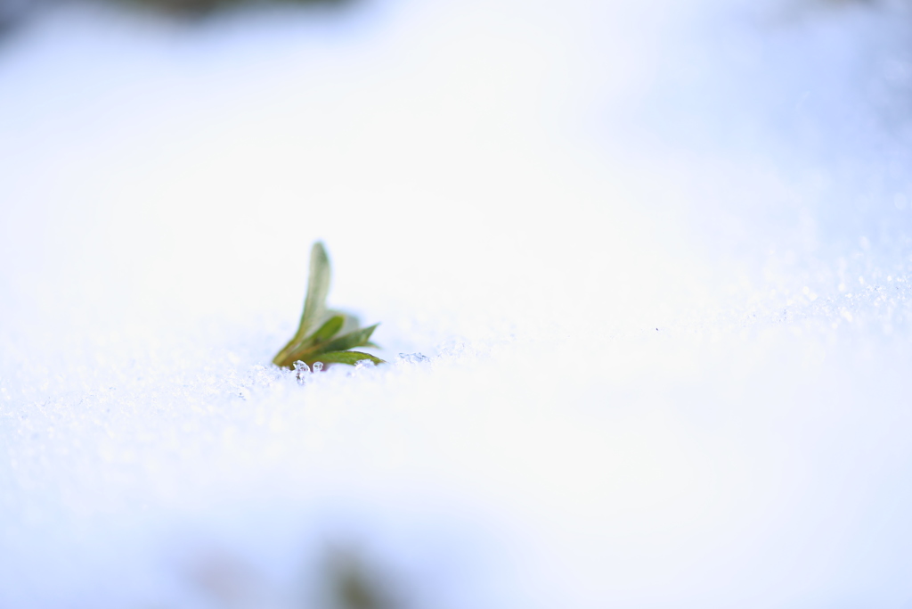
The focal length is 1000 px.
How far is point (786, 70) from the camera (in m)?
0.243
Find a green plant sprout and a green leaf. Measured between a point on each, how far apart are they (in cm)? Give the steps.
Green plant sprout: pixel (325, 326), depth ≈ 17.9 cm
Green leaf: pixel (309, 304), depth ≈ 18.2 cm
Offset across the image ≈ 0.5 cm
Depth offset = 18.2 − 17.9 = 0.3 cm
Distance = √(offset across the image² + depth offset²) = √(0.5² + 0.3²) = 0.6 cm
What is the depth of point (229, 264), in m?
0.213
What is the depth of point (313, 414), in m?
0.163
